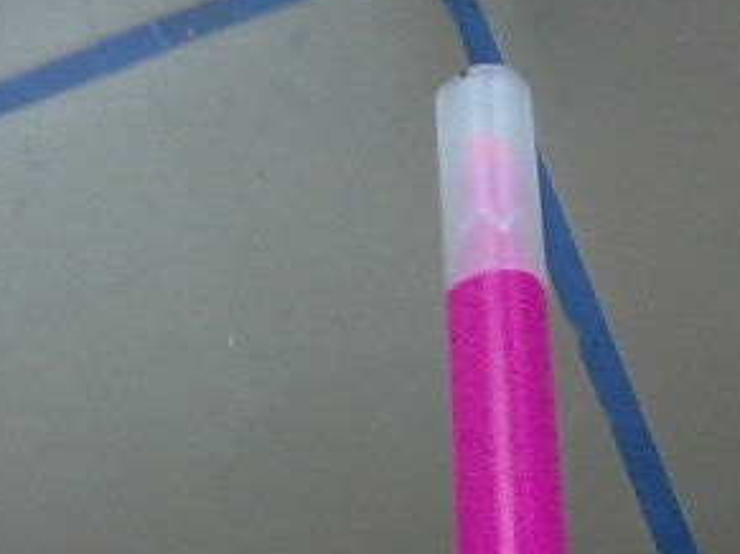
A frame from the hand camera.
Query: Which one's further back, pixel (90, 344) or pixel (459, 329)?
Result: Pixel (90, 344).
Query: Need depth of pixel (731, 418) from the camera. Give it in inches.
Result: Depth: 12.5 inches.
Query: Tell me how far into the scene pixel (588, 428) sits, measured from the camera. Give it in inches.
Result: Pixel (588, 428) sits about 12.7 inches away.
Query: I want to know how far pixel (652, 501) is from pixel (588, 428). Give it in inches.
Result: It's about 1.0 inches.
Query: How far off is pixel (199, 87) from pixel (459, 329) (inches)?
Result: About 7.9 inches apart.
